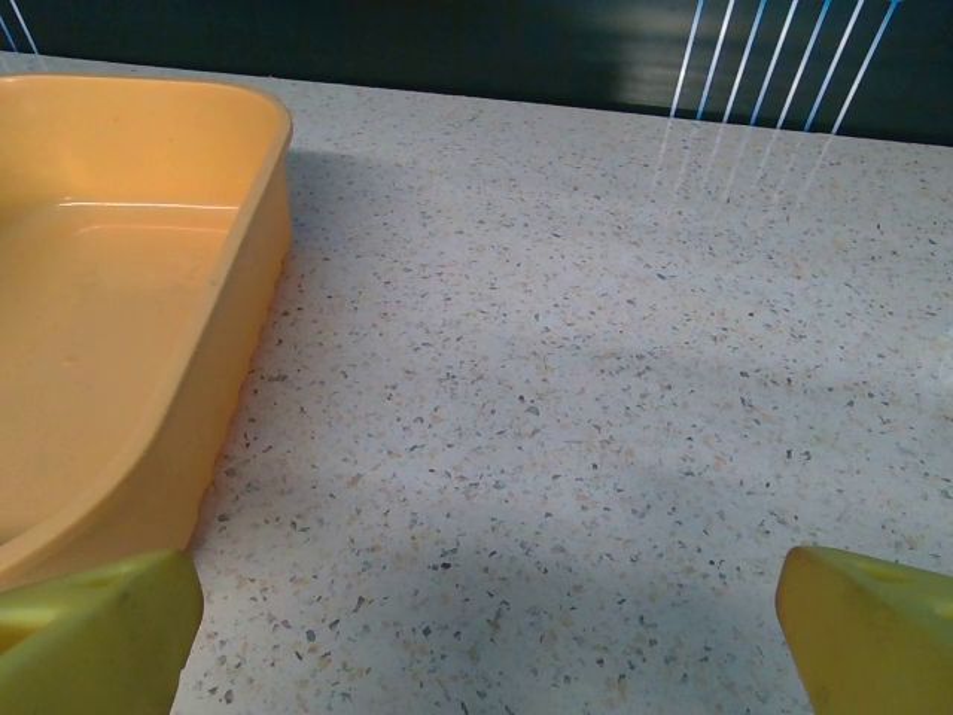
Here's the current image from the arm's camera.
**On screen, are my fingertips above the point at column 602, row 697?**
yes

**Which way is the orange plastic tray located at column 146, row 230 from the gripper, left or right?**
left

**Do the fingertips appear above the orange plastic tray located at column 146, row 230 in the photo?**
no

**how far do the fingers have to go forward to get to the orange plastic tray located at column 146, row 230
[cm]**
21.7 cm

